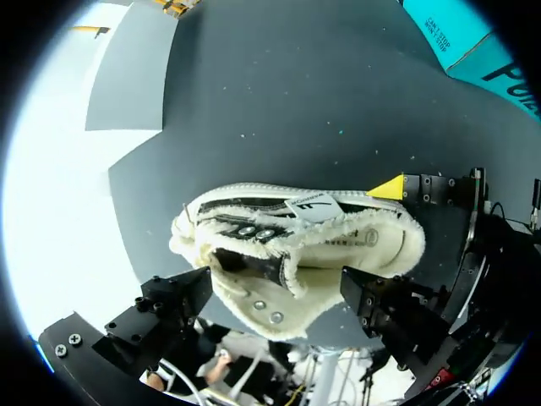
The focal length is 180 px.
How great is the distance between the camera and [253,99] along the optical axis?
172mm

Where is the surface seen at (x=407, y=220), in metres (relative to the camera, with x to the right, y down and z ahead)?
(0.100, 0.009, 0.109)

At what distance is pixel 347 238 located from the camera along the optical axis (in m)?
0.153

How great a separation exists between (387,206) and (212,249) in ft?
0.468

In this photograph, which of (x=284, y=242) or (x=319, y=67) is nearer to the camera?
(x=284, y=242)

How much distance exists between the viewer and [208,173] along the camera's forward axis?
0.215m

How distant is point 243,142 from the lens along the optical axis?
188mm

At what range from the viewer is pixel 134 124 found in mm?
181

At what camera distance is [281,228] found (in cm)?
10.6

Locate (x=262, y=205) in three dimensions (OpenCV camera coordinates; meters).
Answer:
(-0.011, -0.002, 0.153)

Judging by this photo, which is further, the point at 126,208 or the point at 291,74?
the point at 126,208

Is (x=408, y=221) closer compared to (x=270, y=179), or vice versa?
(x=408, y=221)

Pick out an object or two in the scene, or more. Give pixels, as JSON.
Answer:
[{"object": "sneaker", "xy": [296, 254]}]

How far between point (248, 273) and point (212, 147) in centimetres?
15.3

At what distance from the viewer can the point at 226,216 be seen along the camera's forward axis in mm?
152

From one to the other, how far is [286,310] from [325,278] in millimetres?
47

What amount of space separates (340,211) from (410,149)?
0.338ft

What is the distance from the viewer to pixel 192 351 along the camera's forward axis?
81.0cm
